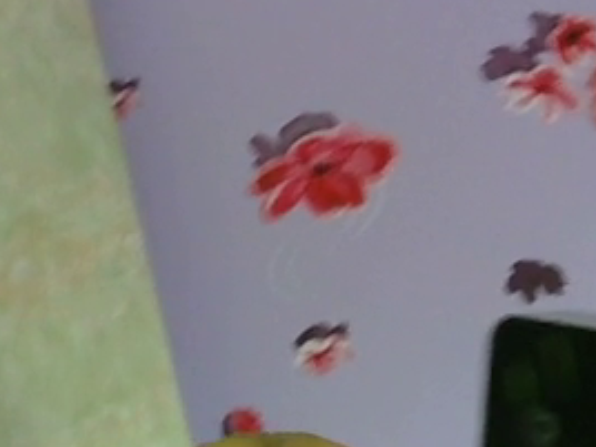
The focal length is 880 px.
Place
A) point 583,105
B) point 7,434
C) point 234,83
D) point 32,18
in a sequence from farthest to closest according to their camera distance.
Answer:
point 234,83
point 583,105
point 32,18
point 7,434

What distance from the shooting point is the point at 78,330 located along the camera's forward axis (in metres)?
0.494

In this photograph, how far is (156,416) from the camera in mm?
565

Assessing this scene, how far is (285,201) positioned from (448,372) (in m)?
0.179

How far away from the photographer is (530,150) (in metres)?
0.669

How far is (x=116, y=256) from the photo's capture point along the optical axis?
1.916ft

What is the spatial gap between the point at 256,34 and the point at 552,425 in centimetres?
59.6

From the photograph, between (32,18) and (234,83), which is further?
(234,83)

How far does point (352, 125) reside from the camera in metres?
0.698

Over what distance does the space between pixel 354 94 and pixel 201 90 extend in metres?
0.130

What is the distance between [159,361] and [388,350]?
0.577 feet

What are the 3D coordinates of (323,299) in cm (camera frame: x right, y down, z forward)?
(1.9, 5.7, 68.3)

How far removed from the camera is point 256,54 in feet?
2.370

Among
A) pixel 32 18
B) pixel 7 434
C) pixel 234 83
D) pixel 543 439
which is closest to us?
pixel 543 439

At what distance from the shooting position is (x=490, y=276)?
662 mm

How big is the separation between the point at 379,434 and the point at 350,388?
3.9 centimetres

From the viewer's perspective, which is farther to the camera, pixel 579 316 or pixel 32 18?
pixel 32 18

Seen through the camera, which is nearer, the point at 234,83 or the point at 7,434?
the point at 7,434

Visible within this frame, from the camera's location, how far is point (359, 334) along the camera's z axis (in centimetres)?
67.4

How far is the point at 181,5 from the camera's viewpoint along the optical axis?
0.743 m

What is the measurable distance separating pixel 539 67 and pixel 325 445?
631mm

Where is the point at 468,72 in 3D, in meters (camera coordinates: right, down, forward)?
(0.133, -0.119, 0.686)

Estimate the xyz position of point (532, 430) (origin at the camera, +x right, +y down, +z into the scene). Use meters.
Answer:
(0.044, 0.039, 0.171)
